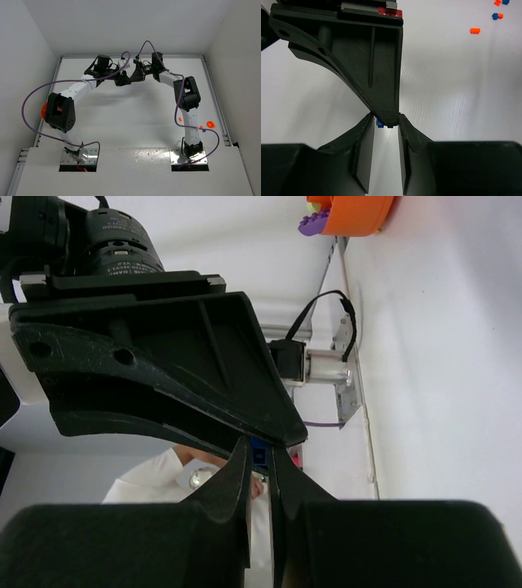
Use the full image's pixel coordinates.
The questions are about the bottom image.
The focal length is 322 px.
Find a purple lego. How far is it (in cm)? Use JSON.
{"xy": [310, 227], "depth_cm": 50.0}
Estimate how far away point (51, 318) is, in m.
0.13
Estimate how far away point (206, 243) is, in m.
0.80
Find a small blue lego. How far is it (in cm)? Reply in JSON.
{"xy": [259, 456], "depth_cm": 14.6}
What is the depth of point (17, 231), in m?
0.17
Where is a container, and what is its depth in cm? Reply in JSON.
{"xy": [355, 214], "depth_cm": 44.5}
